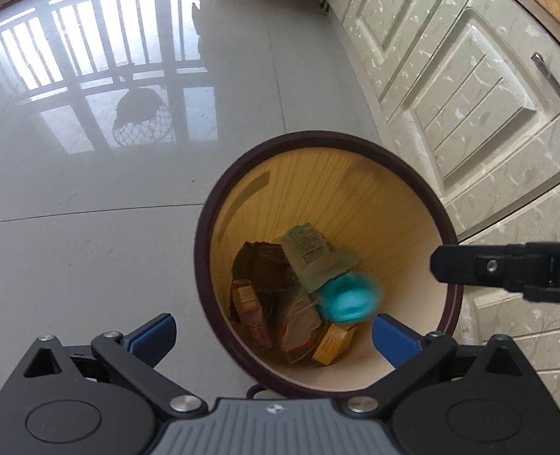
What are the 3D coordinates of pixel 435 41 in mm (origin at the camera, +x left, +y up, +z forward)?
(-263, 321, 387)

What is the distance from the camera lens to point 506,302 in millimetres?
298

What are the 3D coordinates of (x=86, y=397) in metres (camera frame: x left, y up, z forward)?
(0.046, -0.040, 0.052)

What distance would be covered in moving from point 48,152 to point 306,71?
2.206 ft

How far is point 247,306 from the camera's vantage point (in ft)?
1.086

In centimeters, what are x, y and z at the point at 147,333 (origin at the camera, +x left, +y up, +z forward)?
(5.5, -4.3, 11.0)

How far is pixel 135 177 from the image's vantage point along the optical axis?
0.526 m

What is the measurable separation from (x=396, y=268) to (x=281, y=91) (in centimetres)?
51.7

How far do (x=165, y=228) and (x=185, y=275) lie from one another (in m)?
0.094

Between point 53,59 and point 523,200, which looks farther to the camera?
point 53,59

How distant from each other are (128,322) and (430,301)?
438 mm

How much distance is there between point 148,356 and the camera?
0.350ft

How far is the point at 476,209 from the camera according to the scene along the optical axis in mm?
360

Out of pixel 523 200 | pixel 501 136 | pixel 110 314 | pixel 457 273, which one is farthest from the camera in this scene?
pixel 110 314

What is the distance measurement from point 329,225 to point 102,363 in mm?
381

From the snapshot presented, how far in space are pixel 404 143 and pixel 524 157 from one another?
284mm

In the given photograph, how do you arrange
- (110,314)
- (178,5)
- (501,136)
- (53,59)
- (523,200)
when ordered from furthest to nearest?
(178,5) > (53,59) > (110,314) > (501,136) > (523,200)

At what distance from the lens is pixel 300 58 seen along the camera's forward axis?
29.17 inches

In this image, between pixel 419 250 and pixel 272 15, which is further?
pixel 272 15

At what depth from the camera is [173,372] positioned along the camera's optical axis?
409 millimetres

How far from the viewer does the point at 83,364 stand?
7.7 centimetres

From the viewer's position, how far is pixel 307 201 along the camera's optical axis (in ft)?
1.276

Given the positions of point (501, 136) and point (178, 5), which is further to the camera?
point (178, 5)
